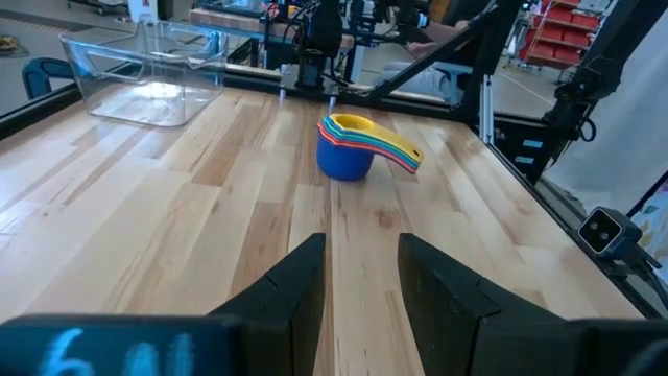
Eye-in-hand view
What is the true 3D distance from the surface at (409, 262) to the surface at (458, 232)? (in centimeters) 34.4
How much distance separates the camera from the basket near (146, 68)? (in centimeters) 46.5
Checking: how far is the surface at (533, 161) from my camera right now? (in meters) 0.837
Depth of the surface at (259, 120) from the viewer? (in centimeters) 59.6
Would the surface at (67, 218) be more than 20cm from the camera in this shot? Yes
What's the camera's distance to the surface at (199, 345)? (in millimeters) 35
